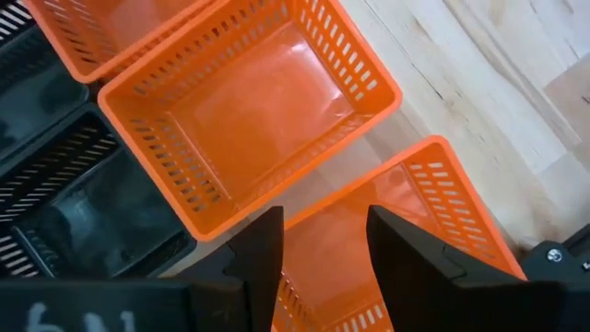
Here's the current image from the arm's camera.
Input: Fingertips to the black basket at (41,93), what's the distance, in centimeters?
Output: about 25.4 centimeters
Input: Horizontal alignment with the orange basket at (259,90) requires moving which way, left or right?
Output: left
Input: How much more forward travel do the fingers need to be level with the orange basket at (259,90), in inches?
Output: about 5.6 inches
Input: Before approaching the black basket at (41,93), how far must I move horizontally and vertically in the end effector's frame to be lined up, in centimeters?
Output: left: 21.0 centimeters; up: 2.9 centimeters
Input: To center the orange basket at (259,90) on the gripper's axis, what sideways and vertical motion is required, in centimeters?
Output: left: 4.1 centimeters; up: 3.0 centimeters
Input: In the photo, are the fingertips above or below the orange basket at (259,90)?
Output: below
